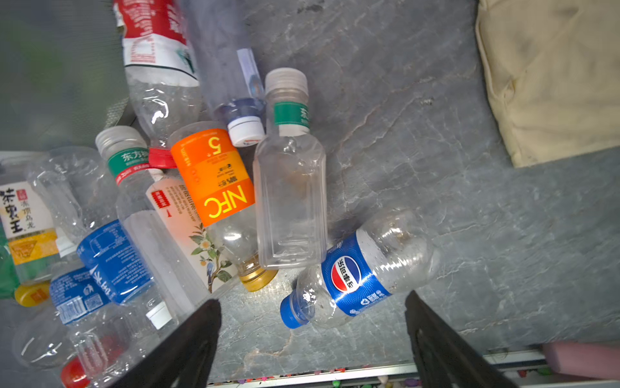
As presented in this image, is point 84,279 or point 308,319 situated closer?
point 308,319

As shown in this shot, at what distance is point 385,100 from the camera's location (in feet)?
0.69

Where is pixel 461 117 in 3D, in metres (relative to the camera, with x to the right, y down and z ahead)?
(0.136, -0.060, 0.201)

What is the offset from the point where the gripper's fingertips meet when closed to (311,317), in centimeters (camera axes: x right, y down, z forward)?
(-0.1, 5.9, 10.0)

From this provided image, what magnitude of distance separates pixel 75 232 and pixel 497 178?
0.42 meters

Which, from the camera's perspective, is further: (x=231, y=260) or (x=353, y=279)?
(x=231, y=260)

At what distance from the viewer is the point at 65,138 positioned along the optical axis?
0.23 meters

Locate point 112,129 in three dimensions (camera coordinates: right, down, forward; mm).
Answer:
(-213, -57, 230)

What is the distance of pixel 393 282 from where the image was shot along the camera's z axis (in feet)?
0.54

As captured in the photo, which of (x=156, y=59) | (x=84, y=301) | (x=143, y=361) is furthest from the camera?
(x=84, y=301)

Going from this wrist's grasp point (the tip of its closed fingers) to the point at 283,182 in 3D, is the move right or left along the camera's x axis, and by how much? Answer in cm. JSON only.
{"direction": "left", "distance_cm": 2.4}

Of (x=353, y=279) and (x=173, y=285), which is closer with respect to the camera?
(x=353, y=279)

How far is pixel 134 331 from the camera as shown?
0.828ft

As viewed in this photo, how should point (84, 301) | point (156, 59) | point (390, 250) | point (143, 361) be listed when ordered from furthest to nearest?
1. point (84, 301)
2. point (156, 59)
3. point (390, 250)
4. point (143, 361)

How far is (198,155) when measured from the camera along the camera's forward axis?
195 mm

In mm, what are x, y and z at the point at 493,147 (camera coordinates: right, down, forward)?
(164, -33, 198)

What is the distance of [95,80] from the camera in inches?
8.39

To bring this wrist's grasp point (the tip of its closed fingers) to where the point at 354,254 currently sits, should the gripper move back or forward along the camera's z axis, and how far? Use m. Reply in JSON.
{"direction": "forward", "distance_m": 0.082}

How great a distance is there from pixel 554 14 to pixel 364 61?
5.66 inches

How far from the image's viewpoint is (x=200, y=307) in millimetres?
84

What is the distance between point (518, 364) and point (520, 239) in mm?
120

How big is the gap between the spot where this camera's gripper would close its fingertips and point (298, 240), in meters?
0.09

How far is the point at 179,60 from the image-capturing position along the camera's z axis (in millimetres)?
208

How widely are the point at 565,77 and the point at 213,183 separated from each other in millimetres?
305

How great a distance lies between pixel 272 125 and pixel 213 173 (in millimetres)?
67

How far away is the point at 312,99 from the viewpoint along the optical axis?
225 millimetres

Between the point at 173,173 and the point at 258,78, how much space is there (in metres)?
0.14
